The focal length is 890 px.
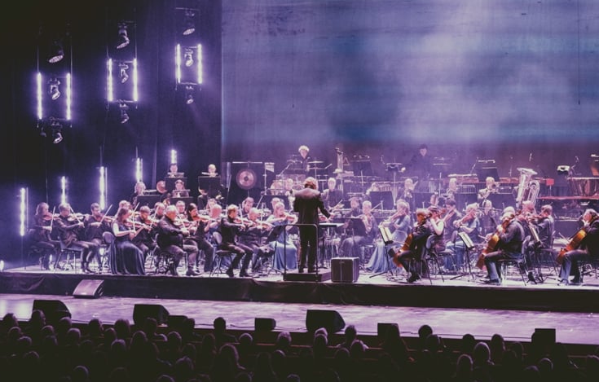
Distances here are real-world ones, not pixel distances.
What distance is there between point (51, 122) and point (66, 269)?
3062 mm

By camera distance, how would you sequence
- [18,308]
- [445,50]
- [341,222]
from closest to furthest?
[18,308] < [341,222] < [445,50]

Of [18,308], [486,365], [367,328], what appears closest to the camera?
[486,365]

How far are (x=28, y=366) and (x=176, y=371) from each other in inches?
38.6

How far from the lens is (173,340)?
7.00m

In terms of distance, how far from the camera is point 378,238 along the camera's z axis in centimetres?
1517

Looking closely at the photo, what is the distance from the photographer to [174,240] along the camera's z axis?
14.7 m

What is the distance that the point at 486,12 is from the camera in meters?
19.6

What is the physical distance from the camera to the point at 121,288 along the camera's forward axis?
14.8 meters

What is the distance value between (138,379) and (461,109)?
14.9 meters

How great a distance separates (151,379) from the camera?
18.9 feet

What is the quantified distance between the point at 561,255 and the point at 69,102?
10.6m

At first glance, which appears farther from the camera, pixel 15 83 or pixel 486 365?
pixel 15 83

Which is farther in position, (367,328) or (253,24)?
(253,24)

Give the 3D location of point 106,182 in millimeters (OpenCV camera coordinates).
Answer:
(-4085, -192, 19006)

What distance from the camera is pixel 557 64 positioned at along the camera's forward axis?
751 inches

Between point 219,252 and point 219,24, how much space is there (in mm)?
7767

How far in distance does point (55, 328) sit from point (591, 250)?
7.57m

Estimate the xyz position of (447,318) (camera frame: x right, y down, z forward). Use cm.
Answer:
(195, 169, 1176)

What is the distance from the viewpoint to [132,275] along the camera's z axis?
48.6 ft

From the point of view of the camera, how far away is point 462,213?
16.5 metres

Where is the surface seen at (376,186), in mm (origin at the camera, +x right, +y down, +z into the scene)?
(1501, -95, 17247)

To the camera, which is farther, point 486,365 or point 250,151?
point 250,151
